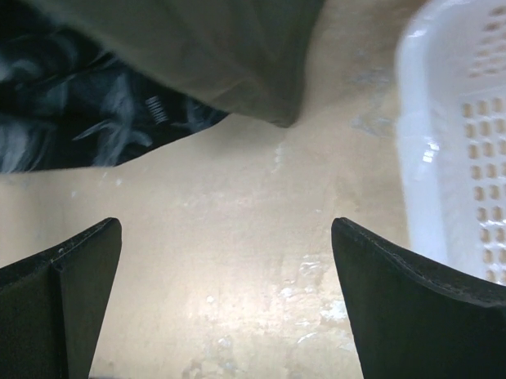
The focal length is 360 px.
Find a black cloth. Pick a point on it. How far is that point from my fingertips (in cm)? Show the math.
Where the fingertips would meet: at (226, 225), depth ≈ 15.0 cm
Black cloth: at (7, 97), depth ≈ 22.4 cm
Ahead = object depth − fingertip depth = 22.4 − 15.0 = 7.4 cm
Right of the fingertips ≈ -14.0 cm
Down from the fingertips ≈ -7.4 cm
Distance = √(ahead² + right² + down²) = √(7.4² + (-14.0)² + (-7.4)²) = 17.5 cm
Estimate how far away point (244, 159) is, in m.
0.342
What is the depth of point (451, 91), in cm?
25.4
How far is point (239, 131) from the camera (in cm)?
34.2
